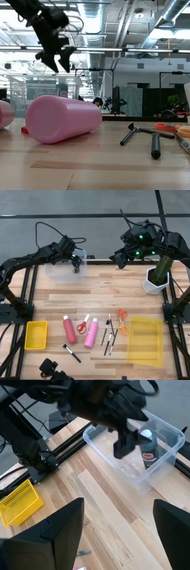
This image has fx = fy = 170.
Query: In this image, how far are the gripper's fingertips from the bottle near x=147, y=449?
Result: about 0.378 meters
